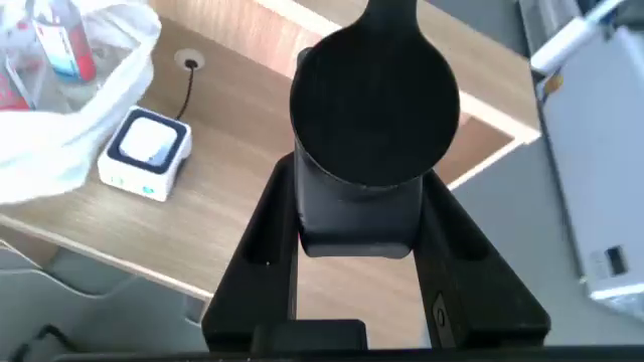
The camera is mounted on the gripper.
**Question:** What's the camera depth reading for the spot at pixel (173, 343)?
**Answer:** around 1017 mm

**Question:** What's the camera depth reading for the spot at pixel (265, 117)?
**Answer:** around 662 mm

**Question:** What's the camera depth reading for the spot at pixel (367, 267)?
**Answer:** around 599 mm

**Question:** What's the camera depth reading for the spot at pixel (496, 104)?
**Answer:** around 534 mm

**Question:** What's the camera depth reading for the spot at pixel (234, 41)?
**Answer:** around 680 mm

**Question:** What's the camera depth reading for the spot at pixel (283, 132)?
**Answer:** around 662 mm

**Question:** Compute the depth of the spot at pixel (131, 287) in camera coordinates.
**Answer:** around 1036 mm

